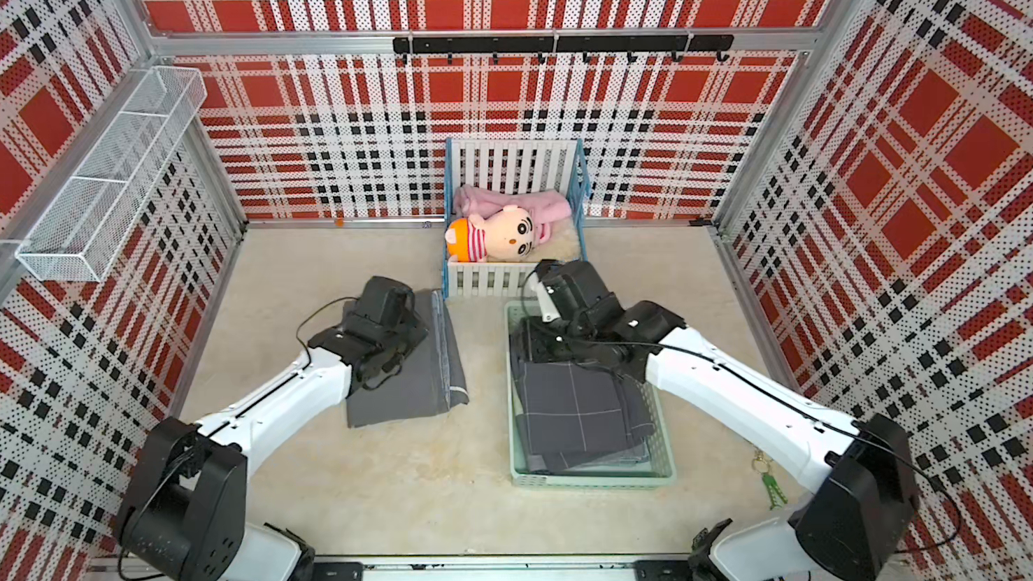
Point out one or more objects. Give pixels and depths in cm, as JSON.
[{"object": "white wire mesh shelf", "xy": [79, 235], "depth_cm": 69.9}, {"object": "pink blanket", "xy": [468, 201], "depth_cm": 107.9}, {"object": "plush doll", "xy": [510, 233], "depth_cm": 102.6}, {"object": "black hook rail", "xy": [540, 45], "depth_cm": 89.3}]
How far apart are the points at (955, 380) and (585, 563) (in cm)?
57.2
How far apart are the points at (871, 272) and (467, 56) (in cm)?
78.1
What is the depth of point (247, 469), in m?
0.437
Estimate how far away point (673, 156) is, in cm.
115.3
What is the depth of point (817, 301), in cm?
96.3
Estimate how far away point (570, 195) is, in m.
1.197
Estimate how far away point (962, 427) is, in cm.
68.6
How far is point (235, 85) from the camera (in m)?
0.997
